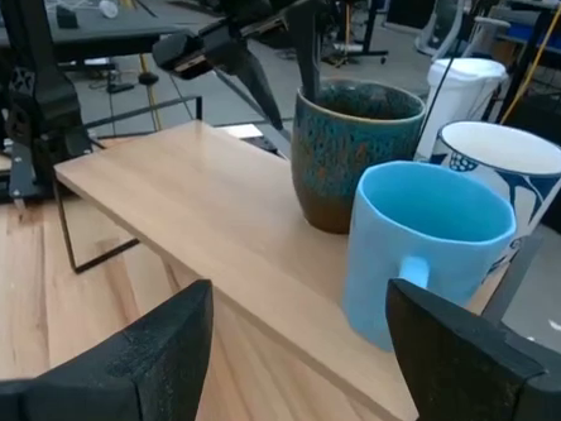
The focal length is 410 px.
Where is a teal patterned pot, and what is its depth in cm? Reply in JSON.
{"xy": [358, 128], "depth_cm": 28.3}
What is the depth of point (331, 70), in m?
3.917
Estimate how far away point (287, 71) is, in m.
3.975
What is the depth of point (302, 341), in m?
0.266
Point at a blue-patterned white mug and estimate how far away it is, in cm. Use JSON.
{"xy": [498, 153], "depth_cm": 26.5}
